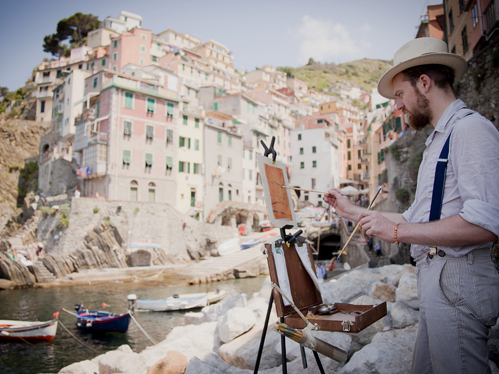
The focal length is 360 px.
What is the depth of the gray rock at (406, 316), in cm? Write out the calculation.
Endpoints: (390, 314), (419, 314)
Physical size ≈ 32.7 cm
Apparent size = 419 - 390 = 29 px
Distance from the camera = focal length * physical size / apparent size = 360 * 32.7 / 29 = 405.9 cm
